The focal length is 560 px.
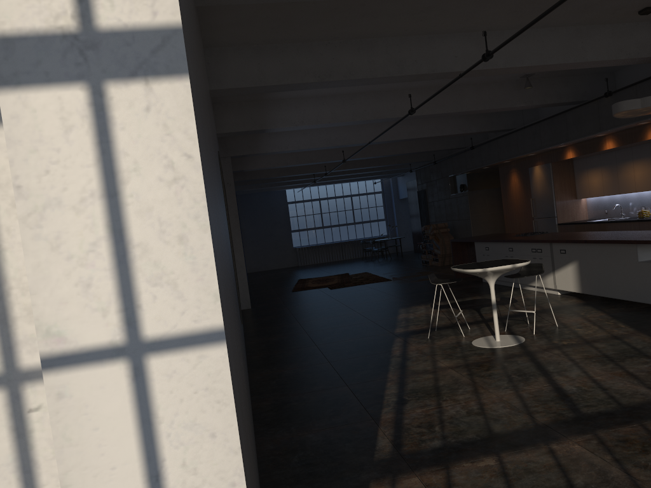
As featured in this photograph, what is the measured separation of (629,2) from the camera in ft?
23.4

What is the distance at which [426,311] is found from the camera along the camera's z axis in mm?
9514

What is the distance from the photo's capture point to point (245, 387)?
341 cm

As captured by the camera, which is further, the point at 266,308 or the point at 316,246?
the point at 316,246

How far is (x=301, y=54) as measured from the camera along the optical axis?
279 inches

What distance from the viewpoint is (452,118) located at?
13.6 metres

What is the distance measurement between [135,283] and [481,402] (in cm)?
398

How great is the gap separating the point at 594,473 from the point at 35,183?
3290mm

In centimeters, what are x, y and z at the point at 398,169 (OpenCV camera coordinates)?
(201, -357, 2325)

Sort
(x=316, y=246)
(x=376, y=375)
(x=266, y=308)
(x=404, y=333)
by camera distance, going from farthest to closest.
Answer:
(x=316, y=246) → (x=266, y=308) → (x=404, y=333) → (x=376, y=375)

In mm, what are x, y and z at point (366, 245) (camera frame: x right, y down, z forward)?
(801, -505, 26499)

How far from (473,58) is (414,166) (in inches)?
544

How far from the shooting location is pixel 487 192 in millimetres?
16470

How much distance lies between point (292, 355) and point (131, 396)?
6.25m

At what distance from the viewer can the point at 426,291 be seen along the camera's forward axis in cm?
1203

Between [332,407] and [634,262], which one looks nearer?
[332,407]

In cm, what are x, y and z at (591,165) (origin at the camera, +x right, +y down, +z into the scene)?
(529, -199, 1230)

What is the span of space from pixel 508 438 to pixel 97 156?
11.5 feet

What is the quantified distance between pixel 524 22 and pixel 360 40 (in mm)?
2188

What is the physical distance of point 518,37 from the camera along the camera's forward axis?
7.66 meters

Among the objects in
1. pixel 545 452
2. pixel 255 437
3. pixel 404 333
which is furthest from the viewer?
pixel 404 333

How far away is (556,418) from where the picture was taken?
420 centimetres

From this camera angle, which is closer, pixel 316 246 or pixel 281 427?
pixel 281 427
